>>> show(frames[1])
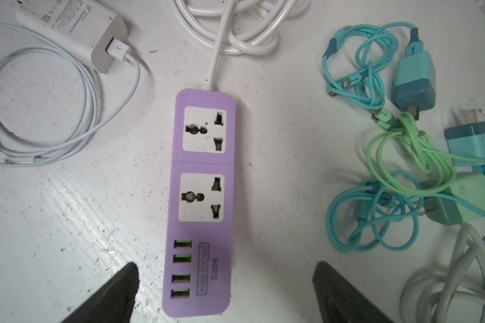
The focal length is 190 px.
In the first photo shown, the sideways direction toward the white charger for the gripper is left.
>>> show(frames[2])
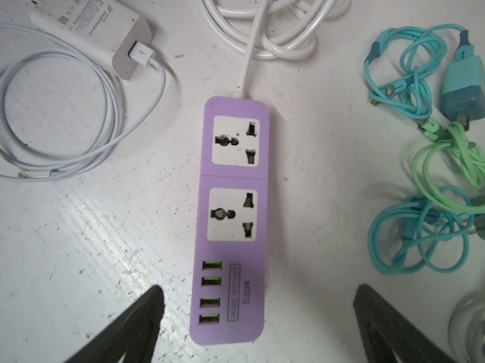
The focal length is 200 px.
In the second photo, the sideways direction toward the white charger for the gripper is left.
